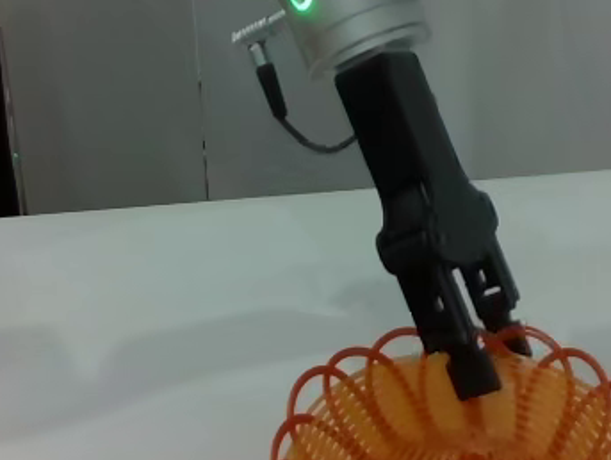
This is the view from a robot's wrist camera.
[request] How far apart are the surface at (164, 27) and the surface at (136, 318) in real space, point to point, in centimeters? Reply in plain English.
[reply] A straight line from the surface at (164, 27) to the surface at (136, 318) would be 148.3 centimeters long.
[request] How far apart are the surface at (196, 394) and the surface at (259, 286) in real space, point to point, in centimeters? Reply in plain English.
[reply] A straight line from the surface at (196, 394) to the surface at (259, 286) would be 13.1 centimeters long.
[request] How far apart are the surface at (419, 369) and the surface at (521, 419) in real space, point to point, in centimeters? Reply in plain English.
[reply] A straight line from the surface at (419, 369) to the surface at (521, 419) would be 5.2 centimeters long.
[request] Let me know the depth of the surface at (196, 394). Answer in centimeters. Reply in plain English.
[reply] Seen from the camera, the surface at (196, 394) lies at a depth of 53.8 centimeters.
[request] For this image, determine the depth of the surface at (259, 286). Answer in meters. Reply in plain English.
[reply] In this image, the depth of the surface at (259, 286) is roughly 0.658 meters.
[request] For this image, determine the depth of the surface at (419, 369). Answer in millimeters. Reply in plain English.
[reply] In this image, the depth of the surface at (419, 369) is roughly 513 millimeters.
